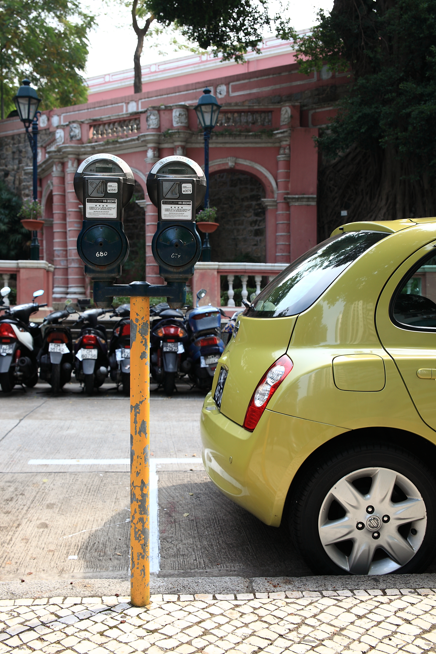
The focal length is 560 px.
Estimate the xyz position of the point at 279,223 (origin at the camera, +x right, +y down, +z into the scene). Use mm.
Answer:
(1731, -2927, 15836)

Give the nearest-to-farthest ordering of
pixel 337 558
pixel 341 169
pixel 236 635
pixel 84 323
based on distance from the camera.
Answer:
pixel 236 635, pixel 337 558, pixel 84 323, pixel 341 169

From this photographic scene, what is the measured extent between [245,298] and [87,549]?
8.25 m

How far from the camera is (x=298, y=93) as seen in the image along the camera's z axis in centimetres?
1658

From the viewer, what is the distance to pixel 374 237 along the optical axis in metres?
2.75

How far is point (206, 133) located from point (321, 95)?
5.29 m

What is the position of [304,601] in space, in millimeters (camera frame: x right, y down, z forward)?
(352, 1115, 2273)

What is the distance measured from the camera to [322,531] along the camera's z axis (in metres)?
2.49

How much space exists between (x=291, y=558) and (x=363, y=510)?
2.21 ft

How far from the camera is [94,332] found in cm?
729

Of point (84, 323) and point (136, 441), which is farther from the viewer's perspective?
point (84, 323)

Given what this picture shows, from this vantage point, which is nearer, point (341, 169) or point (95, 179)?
point (95, 179)

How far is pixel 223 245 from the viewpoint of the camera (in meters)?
19.4

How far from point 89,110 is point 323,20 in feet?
29.1

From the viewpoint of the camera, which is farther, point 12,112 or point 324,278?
point 12,112

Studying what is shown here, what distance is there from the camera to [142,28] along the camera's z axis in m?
25.5

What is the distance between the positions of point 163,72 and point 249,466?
28511mm

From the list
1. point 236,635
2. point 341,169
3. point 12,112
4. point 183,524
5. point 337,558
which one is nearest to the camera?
point 236,635

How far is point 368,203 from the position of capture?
1524 cm

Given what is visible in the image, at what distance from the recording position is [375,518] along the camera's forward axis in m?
2.50

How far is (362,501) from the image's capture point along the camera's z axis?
2488mm

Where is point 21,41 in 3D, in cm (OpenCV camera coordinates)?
(-822, -1198, 2347)

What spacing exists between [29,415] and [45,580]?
12.0 ft
